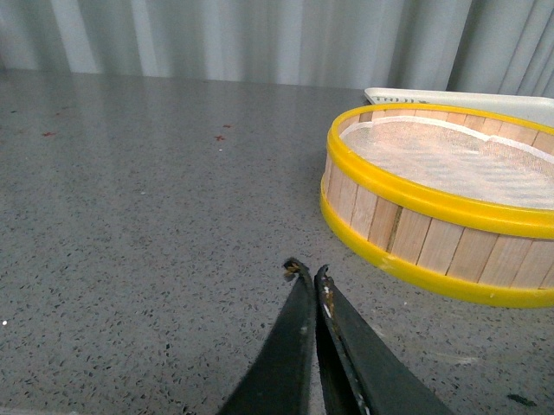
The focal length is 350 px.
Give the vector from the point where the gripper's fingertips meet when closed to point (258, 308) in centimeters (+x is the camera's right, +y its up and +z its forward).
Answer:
(-2.0, -3.5, 10.1)

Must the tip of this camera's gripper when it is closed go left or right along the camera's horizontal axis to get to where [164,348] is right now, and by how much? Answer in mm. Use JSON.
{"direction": "left", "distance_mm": 67}

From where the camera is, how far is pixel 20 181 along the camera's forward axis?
320 mm

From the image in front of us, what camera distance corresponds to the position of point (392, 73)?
722mm

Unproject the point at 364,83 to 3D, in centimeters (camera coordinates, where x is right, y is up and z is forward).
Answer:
(18.3, 26.9, 71.6)

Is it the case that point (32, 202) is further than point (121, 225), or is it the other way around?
point (32, 202)

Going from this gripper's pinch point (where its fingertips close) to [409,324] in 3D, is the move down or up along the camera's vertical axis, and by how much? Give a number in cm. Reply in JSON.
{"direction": "down", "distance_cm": 4.4}

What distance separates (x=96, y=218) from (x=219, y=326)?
15.2 cm

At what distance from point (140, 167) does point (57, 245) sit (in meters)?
0.134

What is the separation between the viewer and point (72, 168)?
34.7cm

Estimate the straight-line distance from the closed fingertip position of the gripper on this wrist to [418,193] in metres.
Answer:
0.128

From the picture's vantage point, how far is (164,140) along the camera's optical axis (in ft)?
1.389

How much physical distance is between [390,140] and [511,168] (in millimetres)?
116

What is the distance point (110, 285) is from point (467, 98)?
706 mm

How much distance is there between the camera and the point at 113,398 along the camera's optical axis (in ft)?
0.509

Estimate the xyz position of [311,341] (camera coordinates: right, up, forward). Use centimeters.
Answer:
(0.7, -2.7, 7.2)

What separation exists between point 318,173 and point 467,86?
0.539 m

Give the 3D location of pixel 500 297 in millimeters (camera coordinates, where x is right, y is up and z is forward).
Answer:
(137, -52, 210)

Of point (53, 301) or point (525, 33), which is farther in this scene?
point (525, 33)

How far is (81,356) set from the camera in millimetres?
171

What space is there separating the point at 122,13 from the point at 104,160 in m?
0.472

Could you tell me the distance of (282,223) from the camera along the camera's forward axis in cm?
28.1

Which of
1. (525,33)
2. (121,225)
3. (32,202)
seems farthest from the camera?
(525,33)

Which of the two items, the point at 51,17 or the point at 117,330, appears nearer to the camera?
the point at 117,330

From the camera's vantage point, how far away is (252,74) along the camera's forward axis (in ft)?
2.385

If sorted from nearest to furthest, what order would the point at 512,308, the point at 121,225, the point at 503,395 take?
the point at 503,395 → the point at 512,308 → the point at 121,225

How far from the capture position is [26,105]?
1.725 feet
